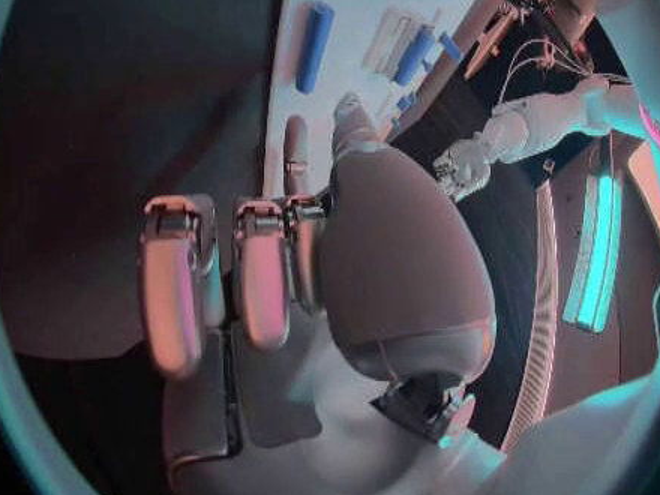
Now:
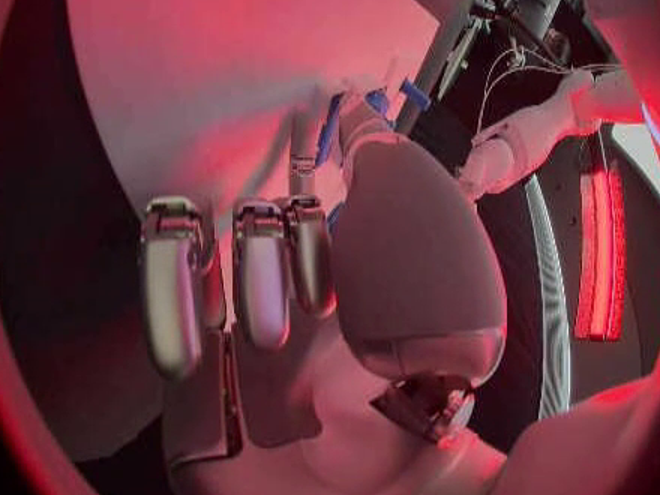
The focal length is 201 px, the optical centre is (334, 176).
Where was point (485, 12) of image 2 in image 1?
[521, 1]
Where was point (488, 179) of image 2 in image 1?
[502, 146]
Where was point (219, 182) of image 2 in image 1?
[323, 40]
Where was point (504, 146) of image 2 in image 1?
[521, 121]
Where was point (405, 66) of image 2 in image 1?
[445, 20]
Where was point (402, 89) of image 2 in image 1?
[441, 39]
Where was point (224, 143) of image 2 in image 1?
[337, 11]
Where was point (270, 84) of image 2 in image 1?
out of view
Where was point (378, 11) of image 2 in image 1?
out of view
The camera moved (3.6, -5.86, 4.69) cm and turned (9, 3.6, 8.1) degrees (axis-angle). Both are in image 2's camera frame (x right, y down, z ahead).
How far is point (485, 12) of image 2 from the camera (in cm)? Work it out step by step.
Match in image 1: (521, 1)
Lens distortion: too large to triangulate
Depth ~ 48.5 cm
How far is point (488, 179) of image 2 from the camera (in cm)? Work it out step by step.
Match in image 1: (502, 146)
Lens distortion: too large to triangulate
Depth ~ 33.1 cm
